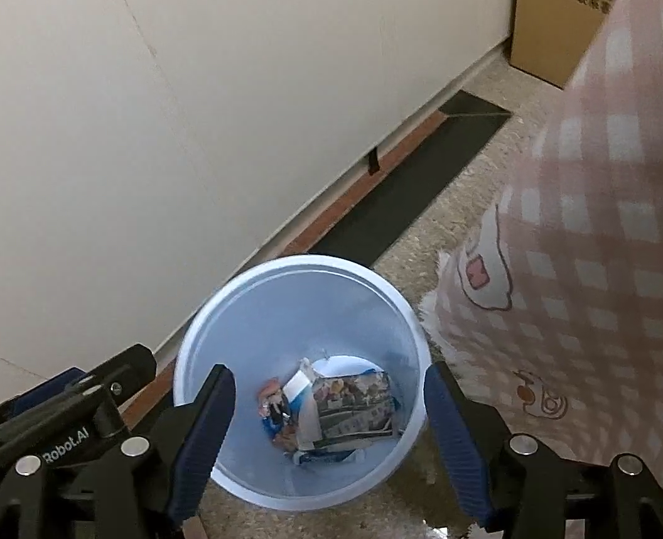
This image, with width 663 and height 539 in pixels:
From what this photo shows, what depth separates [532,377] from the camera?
22.6 centimetres

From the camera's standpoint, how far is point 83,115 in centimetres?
30.2

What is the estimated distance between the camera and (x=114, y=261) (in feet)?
1.42

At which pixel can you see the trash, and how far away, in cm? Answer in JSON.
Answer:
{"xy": [338, 406], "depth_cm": 51.8}

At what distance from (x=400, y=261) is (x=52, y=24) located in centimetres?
61.4

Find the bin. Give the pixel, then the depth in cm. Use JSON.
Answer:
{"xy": [228, 299], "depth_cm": 39.7}

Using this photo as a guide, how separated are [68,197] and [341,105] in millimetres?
422

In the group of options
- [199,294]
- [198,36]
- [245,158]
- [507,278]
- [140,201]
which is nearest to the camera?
[507,278]

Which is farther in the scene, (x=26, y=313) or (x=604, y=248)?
(x=26, y=313)

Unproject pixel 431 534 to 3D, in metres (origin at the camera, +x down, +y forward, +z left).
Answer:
(0.380, 0.447, -0.144)

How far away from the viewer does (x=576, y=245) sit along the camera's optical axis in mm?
111

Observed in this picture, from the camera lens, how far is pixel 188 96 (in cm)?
38.2

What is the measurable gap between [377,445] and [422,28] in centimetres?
70.1

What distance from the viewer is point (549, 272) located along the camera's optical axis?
13.1cm

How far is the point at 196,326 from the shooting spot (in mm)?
380

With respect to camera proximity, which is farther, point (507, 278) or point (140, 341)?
point (140, 341)

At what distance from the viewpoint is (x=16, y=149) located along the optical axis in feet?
0.86

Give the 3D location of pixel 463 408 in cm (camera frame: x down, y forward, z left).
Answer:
(3.5, 8.9, -3.3)

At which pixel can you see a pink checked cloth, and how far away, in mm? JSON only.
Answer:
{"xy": [642, 262], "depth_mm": 86}

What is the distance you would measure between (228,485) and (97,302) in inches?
11.88
